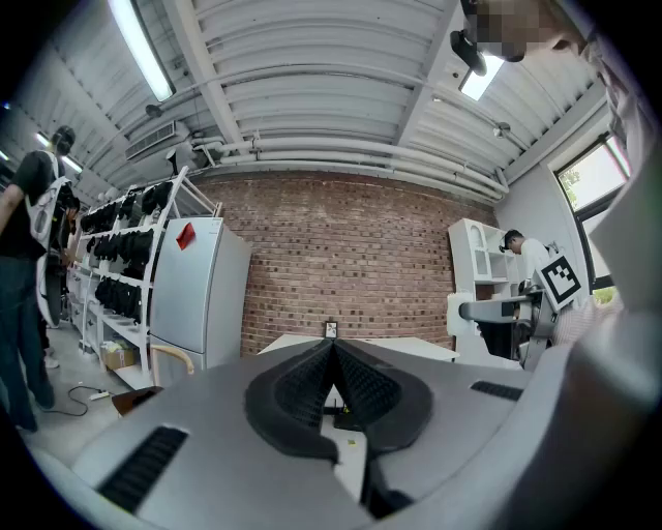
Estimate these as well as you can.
The distance between the camera and the spot at [253, 179] comes out to 1.65 m.
Of the spot at [250, 178] and the spot at [260, 266], the one farther from the camera is the spot at [250, 178].
The z-distance from the camera to the spot at [313, 323] is 1.34 m.
Relative to the camera, the spot at [433, 299] sits at a depth of 1.44 m.
Straight-line distance, the spot at [381, 322] to the spot at [433, 299]: 0.63 m.
In the real scene, the spot at [313, 323] and the spot at [260, 266] are separated by 0.74 m, point to point.
The camera sees the spot at [381, 322] at a depth of 1.37 m.
